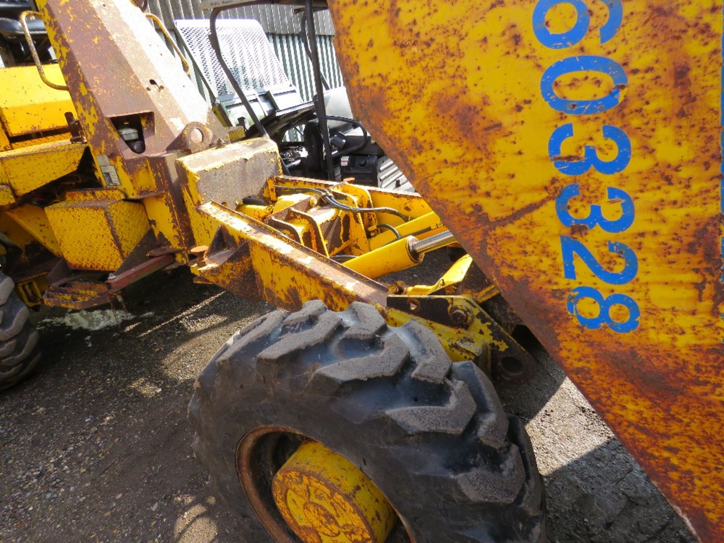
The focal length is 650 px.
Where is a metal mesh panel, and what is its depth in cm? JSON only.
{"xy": [235, 54], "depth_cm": 426.8}
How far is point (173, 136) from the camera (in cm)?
267.9
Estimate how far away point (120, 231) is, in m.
2.651
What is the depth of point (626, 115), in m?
1.243
